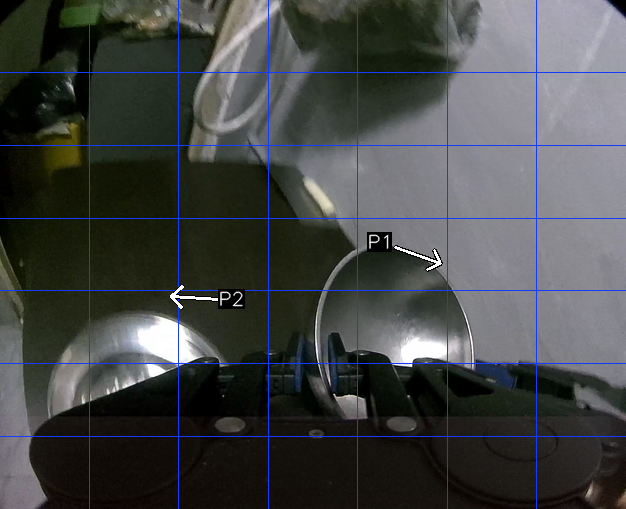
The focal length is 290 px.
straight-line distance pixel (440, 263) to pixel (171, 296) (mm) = 326
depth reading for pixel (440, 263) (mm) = 360
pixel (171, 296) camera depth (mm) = 278
